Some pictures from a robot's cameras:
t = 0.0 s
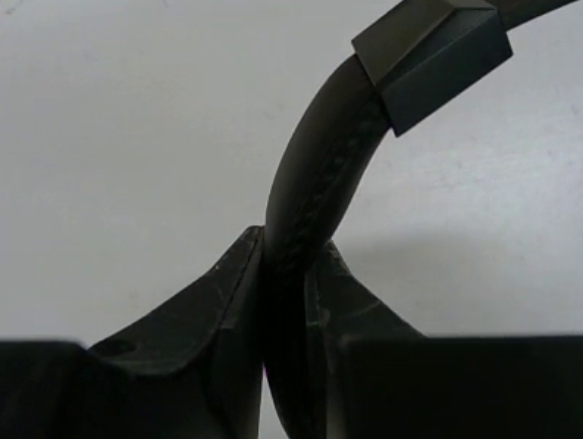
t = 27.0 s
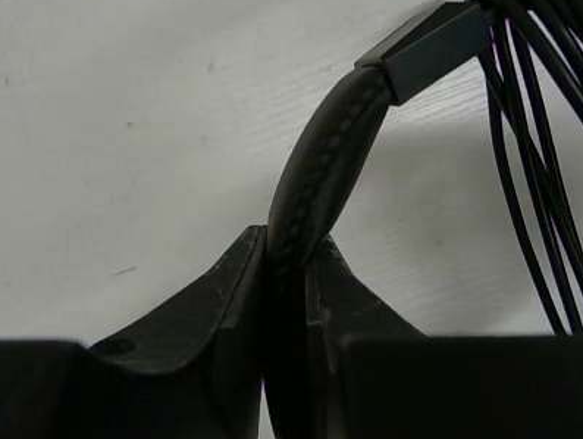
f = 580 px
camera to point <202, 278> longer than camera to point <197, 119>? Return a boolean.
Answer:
False
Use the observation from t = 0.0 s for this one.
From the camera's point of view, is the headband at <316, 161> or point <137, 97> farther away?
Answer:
Point <137, 97>.
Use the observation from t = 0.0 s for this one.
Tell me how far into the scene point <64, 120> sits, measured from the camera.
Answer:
About 45.4 centimetres.
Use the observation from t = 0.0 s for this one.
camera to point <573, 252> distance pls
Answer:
About 40.5 centimetres.
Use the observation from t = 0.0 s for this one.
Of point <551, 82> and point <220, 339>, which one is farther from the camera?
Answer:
Point <551, 82>.
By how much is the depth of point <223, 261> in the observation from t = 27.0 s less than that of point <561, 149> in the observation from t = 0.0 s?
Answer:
29.3 centimetres.
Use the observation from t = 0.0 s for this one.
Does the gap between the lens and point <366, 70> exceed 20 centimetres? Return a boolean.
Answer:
False
